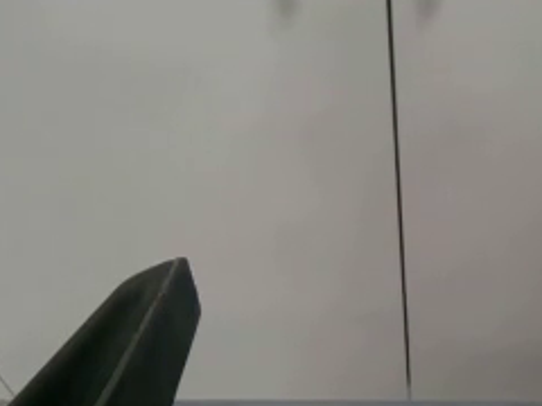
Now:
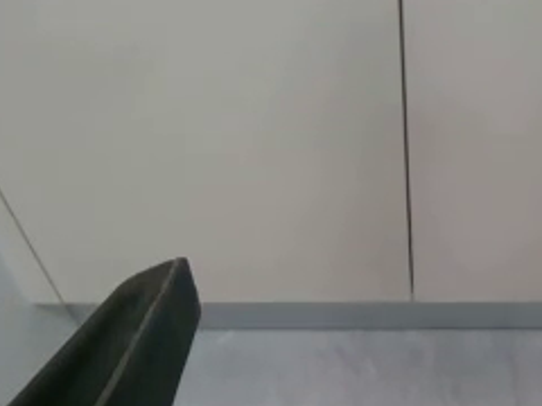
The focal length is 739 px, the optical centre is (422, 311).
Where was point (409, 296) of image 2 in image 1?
[407, 393]
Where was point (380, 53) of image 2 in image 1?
[368, 153]
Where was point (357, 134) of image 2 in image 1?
[343, 237]
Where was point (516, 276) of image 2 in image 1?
[527, 376]
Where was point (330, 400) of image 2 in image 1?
out of view
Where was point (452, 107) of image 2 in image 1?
[455, 209]
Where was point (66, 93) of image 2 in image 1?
out of view
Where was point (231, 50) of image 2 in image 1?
[189, 151]
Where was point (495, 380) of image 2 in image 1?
out of view
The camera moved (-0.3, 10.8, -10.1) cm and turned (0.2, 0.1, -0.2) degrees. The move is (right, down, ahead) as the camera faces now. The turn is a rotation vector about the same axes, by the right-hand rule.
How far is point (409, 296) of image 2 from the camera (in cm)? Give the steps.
Same point in image 1: (407, 393)
Lens distortion: small
With the camera's turn undone = (407, 393) rotated by (-0.2, -0.1, 0.2) degrees = (405, 396)
Disparity in y = 396 - 296 = 100 px
Pixels from centre = 396 - 311 = 85 px
Depth = (focal length * move down - pixels from centre * move ahead) / disparity = (739 * 10.8 - 85 * (-10.1)) / 100 = (7981.2 - (-858.5)) / 100 = 8839.7 / 100 = 88.4 cm
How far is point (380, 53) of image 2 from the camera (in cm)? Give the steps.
Same point in image 1: (368, 153)
Lens distortion: small
With the camera's turn undone = (368, 153) rotated by (-0.2, -0.1, 0.2) degrees = (367, 155)
Disparity in y = 155 - 53 = 102 px
Pixels from centre = 155 - 311 = -156 px
Depth = (focal length * move down - pixels from centre * move ahead) / disparity = (739 * 10.8 - (-156) * (-10.1)) / 102 = (7981.2 - 1575.6) / 102 = 6405.6 / 102 = 62.8 cm
